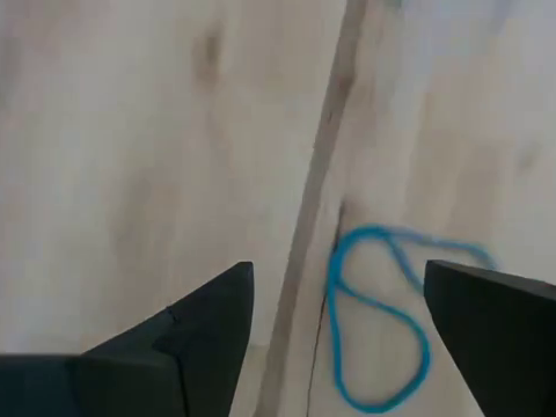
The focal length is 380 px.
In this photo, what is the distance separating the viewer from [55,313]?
14.2 centimetres

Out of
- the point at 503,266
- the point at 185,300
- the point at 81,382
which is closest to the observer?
the point at 81,382

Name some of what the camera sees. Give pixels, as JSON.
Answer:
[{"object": "loose blue band", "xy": [378, 319]}]

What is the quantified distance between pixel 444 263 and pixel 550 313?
0.115 feet

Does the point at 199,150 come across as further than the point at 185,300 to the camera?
Yes

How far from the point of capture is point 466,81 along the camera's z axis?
180 millimetres

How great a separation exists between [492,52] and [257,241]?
15.3 centimetres

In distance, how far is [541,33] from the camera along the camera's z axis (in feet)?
0.624

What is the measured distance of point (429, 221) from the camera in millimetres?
168

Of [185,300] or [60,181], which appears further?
[60,181]

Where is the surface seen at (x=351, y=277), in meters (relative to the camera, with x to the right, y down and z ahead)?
(0.032, 0.030, 0.159)

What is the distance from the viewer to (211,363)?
2.97 inches

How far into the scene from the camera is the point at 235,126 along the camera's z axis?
6.33 inches

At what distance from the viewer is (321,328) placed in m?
0.155

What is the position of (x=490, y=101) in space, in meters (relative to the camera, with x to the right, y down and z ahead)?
(0.107, -0.054, 0.180)

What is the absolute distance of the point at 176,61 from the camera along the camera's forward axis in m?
0.161

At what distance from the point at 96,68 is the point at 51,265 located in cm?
7.9

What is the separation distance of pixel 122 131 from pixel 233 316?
10.1 centimetres
